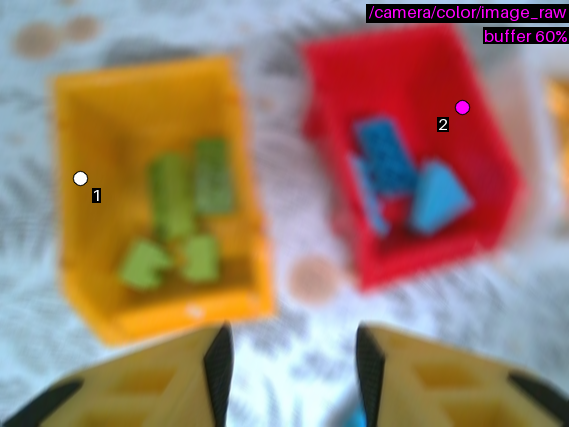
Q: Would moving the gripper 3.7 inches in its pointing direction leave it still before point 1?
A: yes
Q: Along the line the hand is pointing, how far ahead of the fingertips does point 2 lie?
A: 7.8 inches
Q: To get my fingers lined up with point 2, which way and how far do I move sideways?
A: 5.1 inches to the right
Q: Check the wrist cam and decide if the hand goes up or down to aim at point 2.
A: up
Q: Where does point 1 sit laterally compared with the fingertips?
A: 5.3 inches to the left
